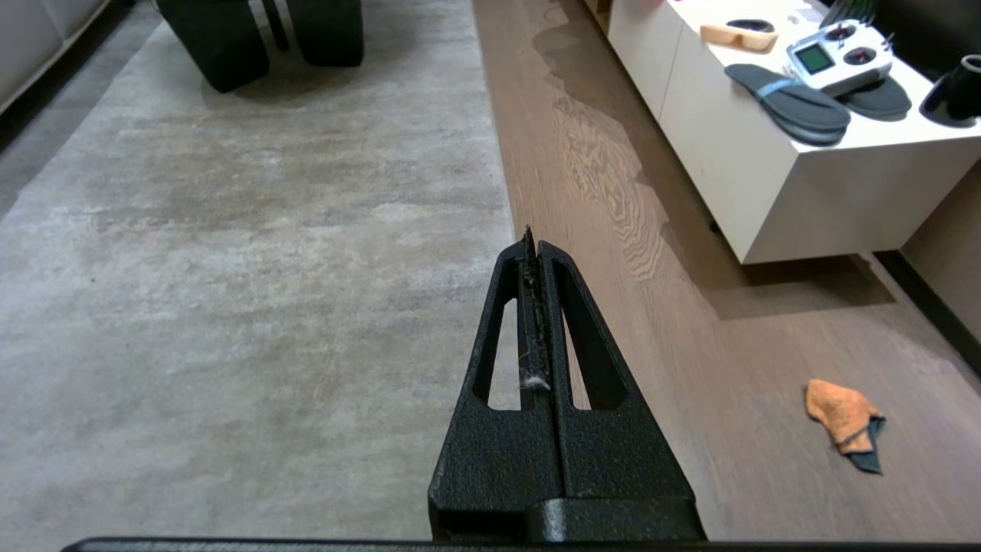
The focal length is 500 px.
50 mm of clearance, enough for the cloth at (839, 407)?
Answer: No.
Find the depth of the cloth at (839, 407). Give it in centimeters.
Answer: Depth: 92.6 cm.
